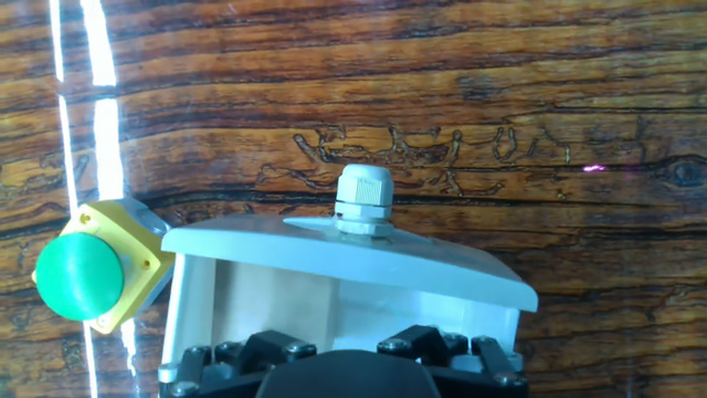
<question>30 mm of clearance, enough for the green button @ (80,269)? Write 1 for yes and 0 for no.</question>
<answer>0</answer>
